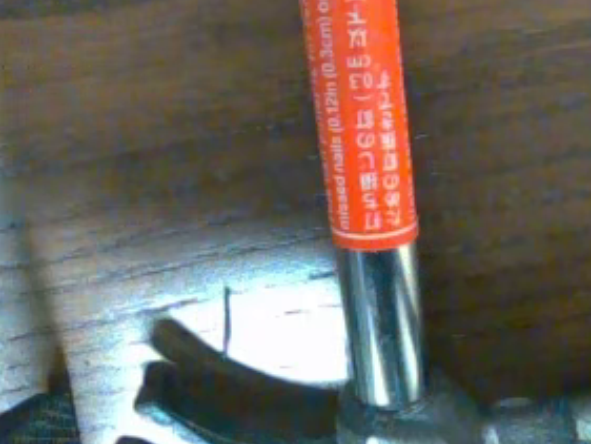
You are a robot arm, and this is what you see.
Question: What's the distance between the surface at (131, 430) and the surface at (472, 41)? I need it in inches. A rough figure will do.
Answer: Close to 3 in.

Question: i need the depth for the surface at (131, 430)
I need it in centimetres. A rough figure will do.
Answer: Somewhere near 10 cm.

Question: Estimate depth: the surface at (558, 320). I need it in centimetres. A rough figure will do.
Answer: The camera is 9 cm from the surface at (558, 320).

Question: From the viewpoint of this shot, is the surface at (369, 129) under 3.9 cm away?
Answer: no

